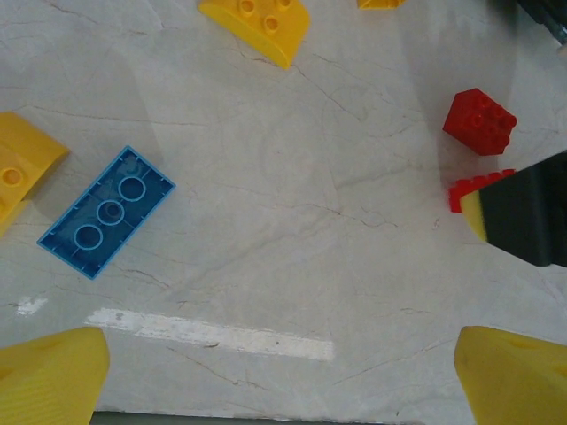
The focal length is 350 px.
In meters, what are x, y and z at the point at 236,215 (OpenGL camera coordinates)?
(-0.026, -0.001, -0.220)

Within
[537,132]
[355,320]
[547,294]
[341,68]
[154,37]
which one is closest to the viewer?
[154,37]

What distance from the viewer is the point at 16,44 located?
0.174 meters

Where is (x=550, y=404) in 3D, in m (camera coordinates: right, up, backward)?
(0.049, -0.035, -0.063)

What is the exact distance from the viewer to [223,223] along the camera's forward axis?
0.218 metres

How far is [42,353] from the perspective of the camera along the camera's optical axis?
7.3cm

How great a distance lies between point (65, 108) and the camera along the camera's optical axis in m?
0.184

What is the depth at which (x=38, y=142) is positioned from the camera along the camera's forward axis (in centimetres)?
17.2

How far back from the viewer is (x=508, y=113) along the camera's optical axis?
0.267 meters

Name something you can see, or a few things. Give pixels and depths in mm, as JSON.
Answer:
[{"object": "white tape strip", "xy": [213, 331], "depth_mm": 221}, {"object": "small red lego", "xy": [480, 120], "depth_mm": 255}, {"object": "blue lego", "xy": [107, 212], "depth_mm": 176}]

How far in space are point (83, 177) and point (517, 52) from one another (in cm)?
34.7

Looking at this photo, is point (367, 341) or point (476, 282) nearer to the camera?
point (367, 341)

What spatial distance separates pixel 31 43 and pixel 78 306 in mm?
141

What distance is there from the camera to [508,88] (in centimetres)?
29.1

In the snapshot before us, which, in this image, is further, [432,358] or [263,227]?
[432,358]

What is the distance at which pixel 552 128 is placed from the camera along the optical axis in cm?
31.4

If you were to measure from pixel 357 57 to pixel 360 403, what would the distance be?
25.5cm

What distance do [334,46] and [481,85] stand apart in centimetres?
13.7
